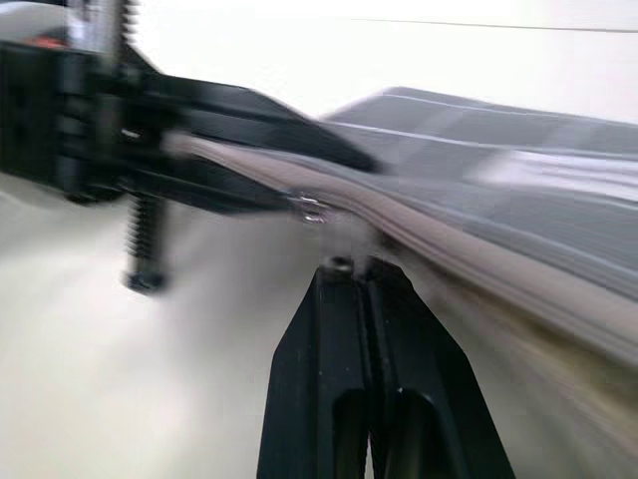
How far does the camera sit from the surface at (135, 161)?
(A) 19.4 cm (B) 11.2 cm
B
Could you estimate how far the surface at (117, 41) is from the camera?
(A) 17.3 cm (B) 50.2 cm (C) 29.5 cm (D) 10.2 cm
D
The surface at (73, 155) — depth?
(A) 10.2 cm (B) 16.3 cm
A
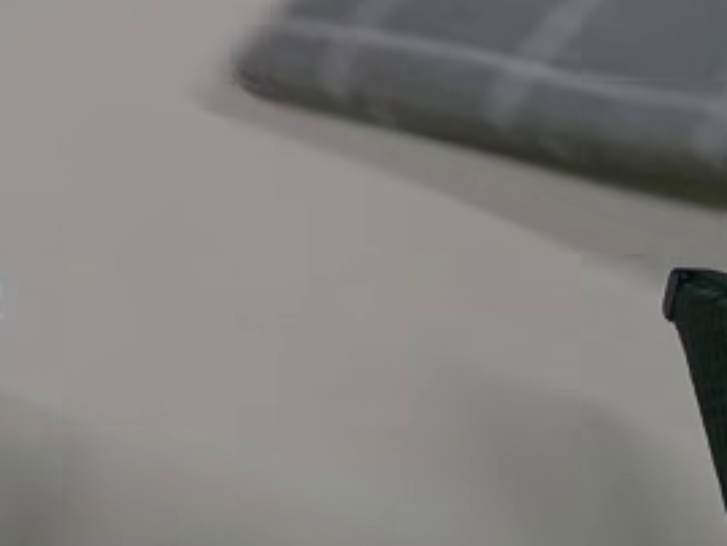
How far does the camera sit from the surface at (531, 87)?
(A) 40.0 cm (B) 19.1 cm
B
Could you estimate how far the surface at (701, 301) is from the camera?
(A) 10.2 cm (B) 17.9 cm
A
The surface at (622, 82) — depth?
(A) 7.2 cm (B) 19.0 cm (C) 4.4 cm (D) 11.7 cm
B
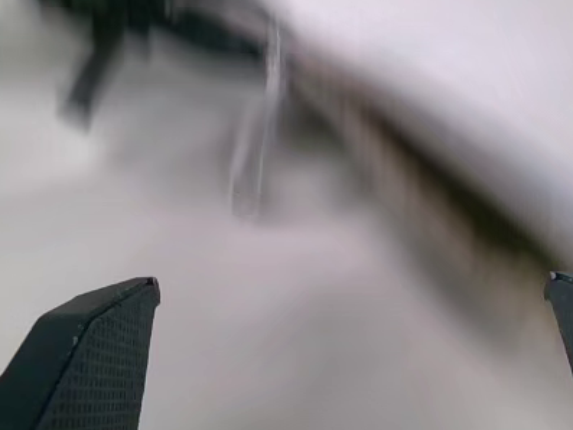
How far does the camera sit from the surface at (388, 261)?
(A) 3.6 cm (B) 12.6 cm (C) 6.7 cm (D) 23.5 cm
D
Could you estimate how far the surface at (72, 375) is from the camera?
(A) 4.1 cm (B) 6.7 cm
B
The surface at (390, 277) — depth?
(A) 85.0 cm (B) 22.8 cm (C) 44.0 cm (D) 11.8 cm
B
